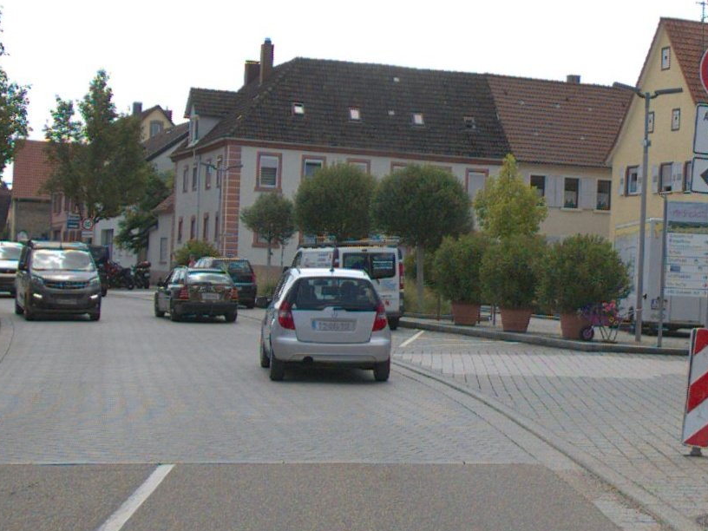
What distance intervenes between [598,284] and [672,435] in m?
15.1

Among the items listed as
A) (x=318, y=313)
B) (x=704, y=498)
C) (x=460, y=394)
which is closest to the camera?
(x=704, y=498)

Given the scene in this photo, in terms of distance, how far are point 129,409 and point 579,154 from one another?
198 feet

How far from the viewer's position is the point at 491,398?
17.5m

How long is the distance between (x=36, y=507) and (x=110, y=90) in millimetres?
64328

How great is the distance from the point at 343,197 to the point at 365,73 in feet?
95.2

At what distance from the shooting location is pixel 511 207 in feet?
195

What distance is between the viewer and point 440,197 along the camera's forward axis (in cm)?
4047

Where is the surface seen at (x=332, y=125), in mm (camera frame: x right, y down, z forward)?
(-1059, -6827, 72224)

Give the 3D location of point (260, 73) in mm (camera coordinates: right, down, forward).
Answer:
(-5018, -9929, 77095)

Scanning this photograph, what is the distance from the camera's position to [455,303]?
115 ft

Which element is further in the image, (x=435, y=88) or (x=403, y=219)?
(x=435, y=88)

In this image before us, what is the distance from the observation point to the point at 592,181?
7448cm

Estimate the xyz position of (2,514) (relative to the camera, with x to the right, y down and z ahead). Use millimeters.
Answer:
(-2173, 1475, 8999)

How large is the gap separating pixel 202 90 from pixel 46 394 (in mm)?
61481

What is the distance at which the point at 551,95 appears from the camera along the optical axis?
254 ft

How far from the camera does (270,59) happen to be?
76849 mm

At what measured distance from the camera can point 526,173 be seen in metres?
73.2

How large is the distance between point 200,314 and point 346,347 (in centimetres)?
1784

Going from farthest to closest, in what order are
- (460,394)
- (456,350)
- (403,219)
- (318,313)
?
(403,219)
(456,350)
(318,313)
(460,394)

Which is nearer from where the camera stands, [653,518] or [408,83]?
[653,518]

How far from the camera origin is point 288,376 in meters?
20.7

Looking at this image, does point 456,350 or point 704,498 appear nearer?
point 704,498
